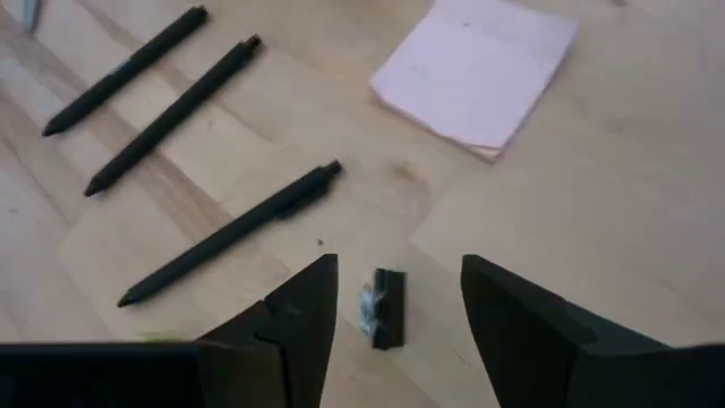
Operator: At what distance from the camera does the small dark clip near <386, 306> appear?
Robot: 6.5 in
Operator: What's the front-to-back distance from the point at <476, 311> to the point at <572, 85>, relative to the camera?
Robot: 3.3 in
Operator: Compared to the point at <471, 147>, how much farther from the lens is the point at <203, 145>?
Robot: 1.7 in
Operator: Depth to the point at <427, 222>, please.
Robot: 7.0 in
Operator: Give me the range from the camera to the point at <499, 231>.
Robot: 6.7 in
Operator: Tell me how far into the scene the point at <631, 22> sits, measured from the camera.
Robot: 7.0 in
